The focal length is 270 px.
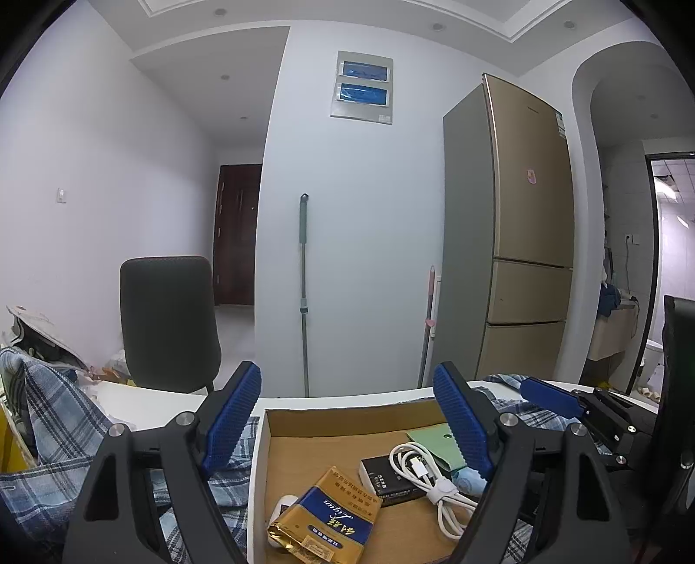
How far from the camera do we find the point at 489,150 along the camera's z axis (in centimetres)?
83.9

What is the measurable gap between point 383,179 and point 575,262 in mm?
1165

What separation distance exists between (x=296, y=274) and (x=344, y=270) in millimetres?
234

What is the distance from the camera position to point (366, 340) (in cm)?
137.4

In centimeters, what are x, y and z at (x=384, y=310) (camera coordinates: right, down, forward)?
(19.0, 9.0, 136.1)

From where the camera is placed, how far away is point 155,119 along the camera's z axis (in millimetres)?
1552

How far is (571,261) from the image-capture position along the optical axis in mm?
912

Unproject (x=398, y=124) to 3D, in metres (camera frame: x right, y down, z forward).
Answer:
(0.279, -0.907, 1.212)

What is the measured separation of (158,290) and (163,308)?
6.5cm

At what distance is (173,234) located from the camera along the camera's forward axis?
2418 millimetres

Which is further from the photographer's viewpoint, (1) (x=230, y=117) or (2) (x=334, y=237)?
(1) (x=230, y=117)

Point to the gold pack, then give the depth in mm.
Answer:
(332, 519), 127 mm

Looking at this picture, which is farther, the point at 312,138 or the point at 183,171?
the point at 183,171

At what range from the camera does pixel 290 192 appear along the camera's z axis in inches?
47.78

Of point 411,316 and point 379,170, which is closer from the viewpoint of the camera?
point 379,170

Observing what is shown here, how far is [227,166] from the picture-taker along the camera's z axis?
3457 mm

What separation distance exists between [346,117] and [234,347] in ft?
7.200

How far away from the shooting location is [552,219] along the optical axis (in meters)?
0.859
